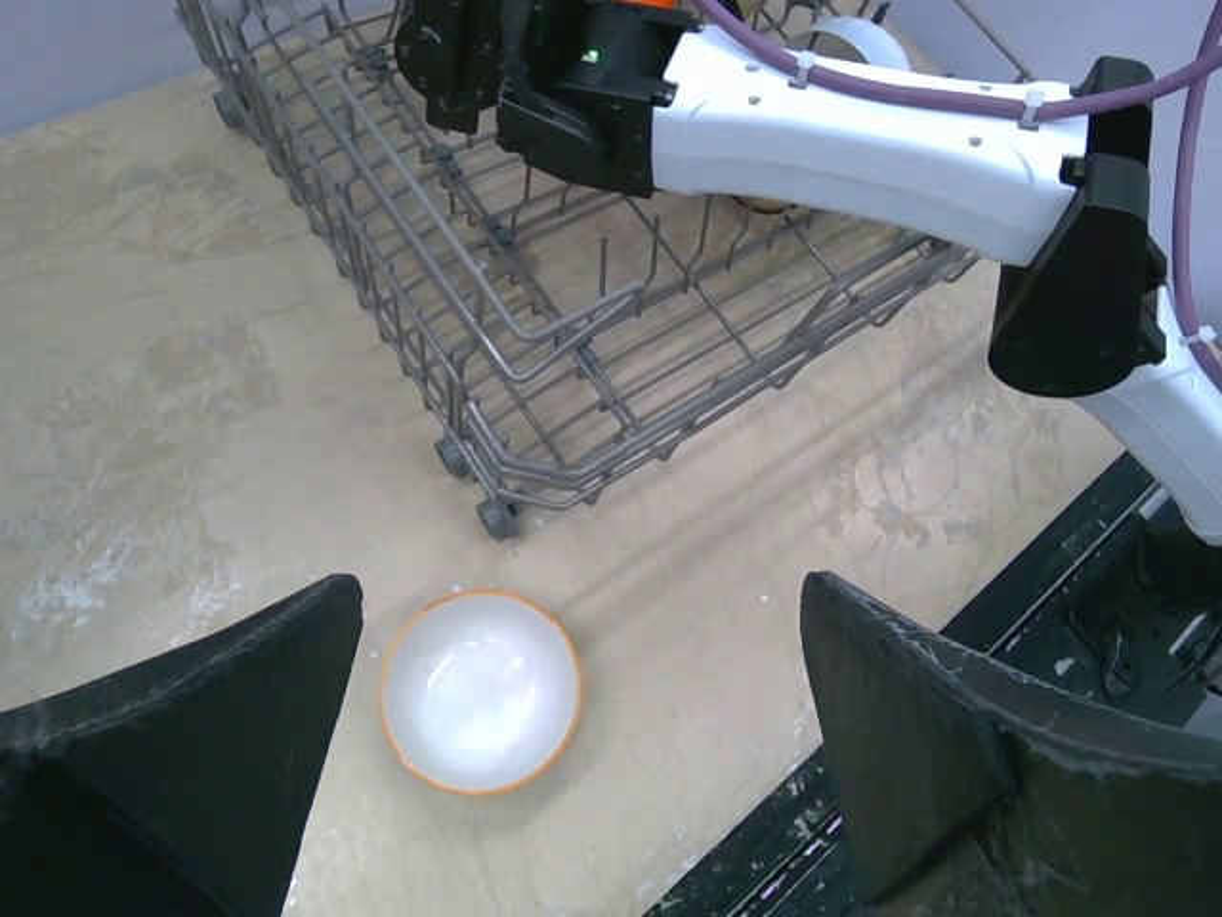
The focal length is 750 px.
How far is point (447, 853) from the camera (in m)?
0.430
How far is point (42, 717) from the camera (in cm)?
7.8
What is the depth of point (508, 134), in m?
0.347
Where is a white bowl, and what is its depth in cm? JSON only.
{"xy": [482, 677], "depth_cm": 45.7}
